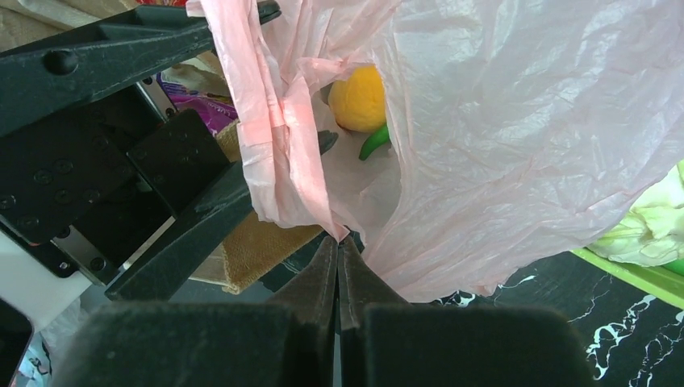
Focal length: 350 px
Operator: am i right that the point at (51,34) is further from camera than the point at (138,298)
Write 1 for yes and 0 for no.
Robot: 1
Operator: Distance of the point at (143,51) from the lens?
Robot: Estimated at 5.0in.
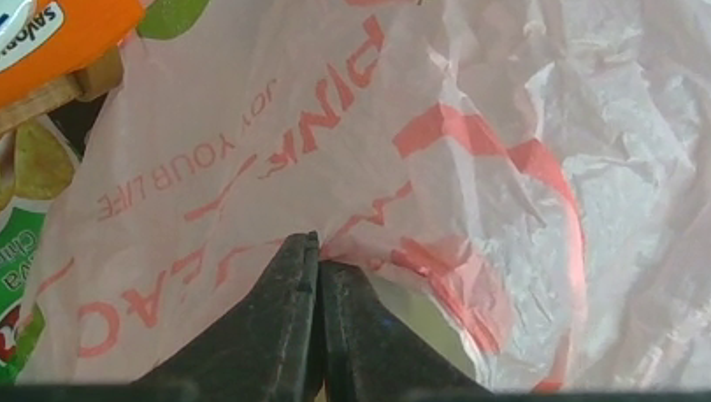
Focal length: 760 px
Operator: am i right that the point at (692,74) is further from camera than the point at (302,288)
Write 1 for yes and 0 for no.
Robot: 1
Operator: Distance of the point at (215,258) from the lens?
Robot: Estimated at 6.7in.
